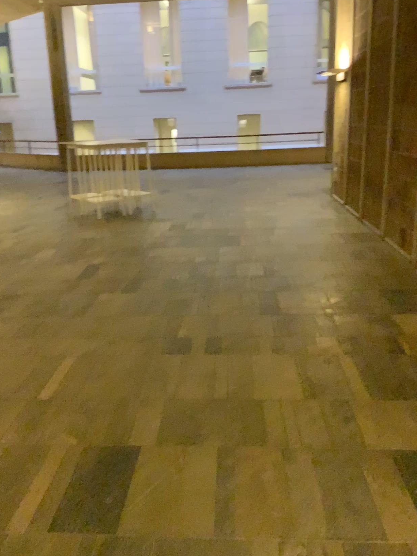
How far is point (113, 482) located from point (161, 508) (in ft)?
0.93

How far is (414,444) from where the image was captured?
8.71ft

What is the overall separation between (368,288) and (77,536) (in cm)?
348

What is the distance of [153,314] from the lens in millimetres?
4458

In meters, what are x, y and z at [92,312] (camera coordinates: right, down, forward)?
(-0.97, 0.28, 4.53)

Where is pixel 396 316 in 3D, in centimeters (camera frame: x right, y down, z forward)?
(144, 30, 422)

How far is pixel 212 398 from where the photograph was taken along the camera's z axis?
312cm

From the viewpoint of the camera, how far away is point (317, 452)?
2.60 metres

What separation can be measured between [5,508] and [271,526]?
1.10m

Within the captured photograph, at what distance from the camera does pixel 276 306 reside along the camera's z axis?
456 centimetres

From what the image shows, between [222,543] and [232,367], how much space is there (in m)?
1.51

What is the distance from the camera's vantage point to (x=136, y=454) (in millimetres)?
2617

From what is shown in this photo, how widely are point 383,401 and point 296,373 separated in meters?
0.56

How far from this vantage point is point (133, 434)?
2783 millimetres

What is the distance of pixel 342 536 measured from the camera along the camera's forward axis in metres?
2.09

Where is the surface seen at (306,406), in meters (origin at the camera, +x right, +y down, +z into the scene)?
(0.54, 0.70, 3.02)

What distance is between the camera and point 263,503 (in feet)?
7.44

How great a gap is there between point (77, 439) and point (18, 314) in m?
2.04
